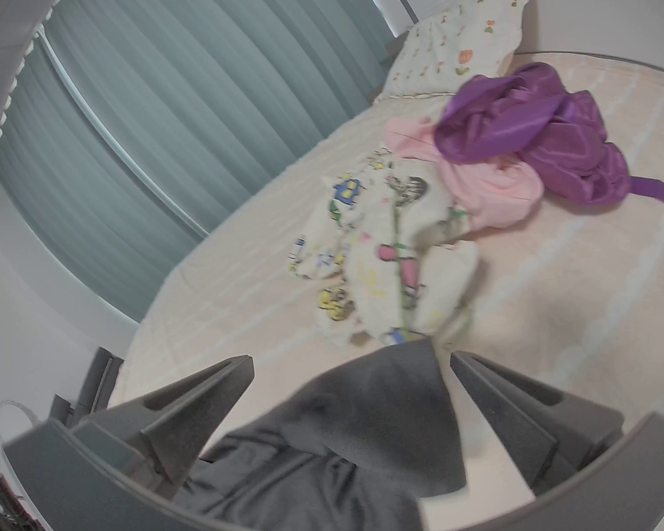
range to point (283, 182) = 82.7 centimetres
measured depth of point (249, 159) = 123.1 centimetres
point (319, 62) range from camera = 94.7 centimetres
range point (249, 159) to point (345, 337) = 138.3 centimetres
distance camera to point (501, 174) = 14.3 centimetres
Euclidean point (501, 174)–point (209, 315) = 55.0 centimetres
camera-to-point (440, 259) distance = 13.4 centimetres
point (345, 337) distance from lens = 17.5 centimetres
